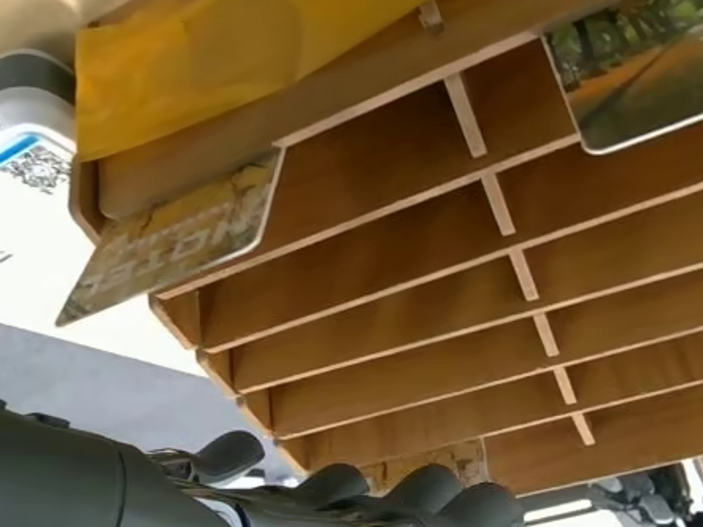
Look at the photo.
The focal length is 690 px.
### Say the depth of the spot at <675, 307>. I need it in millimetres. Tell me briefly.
The camera is 204 mm from the spot at <675, 307>.

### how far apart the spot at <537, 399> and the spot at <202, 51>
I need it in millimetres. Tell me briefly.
roughly 153 mm

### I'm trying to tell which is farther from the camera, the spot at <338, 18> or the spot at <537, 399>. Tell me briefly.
That would be the spot at <537, 399>.

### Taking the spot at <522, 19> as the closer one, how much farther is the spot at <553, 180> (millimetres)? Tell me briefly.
Looks like 36 mm.

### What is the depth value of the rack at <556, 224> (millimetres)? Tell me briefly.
Roughly 177 mm.

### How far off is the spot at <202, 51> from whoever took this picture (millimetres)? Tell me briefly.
Approximately 178 mm.

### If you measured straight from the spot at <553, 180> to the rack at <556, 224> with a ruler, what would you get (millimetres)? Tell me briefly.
Somewhere around 13 mm.

